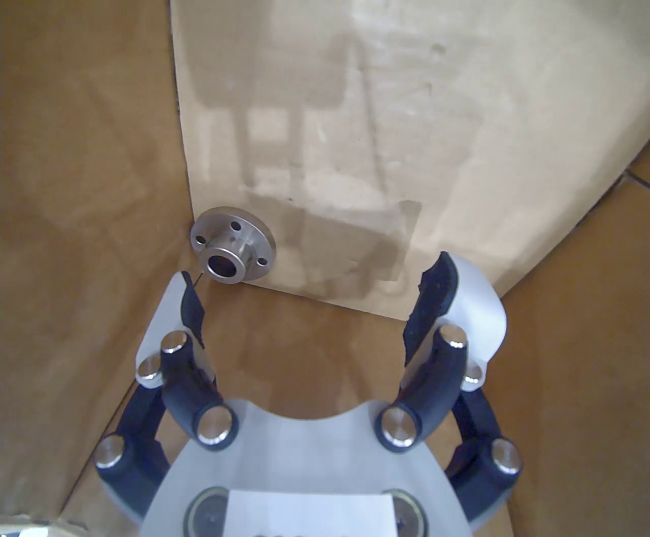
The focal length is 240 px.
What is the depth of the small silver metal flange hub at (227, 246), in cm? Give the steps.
True span ≈ 4.8 cm
Opposite edges: (199, 259), (268, 229)
Span in pixels = √((268 − 199)² + (259 − 229)²) = 75 px
Distance = focal length × true span / span in pixels = 240 × 4.8 / 75 = 15.4 cm
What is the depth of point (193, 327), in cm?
9.4
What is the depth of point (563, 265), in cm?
12.5
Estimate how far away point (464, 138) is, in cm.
10.2
